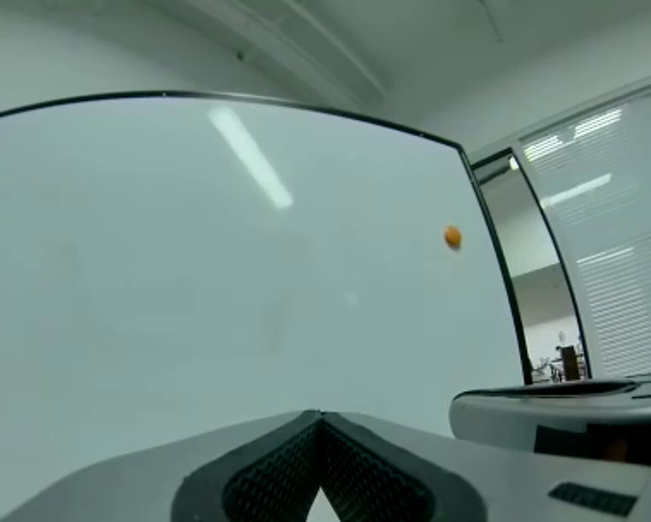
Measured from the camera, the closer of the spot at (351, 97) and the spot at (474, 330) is the spot at (474, 330).
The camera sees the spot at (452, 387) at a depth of 10.3 in.
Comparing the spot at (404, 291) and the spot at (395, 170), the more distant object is the spot at (395, 170).
